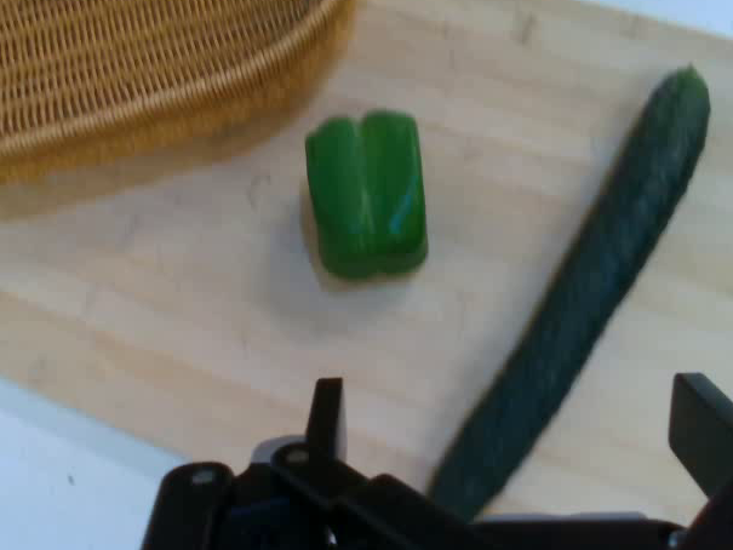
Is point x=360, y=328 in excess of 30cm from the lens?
yes
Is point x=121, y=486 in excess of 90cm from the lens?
no
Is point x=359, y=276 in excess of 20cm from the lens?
yes
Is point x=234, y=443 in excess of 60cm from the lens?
no
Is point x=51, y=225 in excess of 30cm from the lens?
yes
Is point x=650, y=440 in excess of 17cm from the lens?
yes
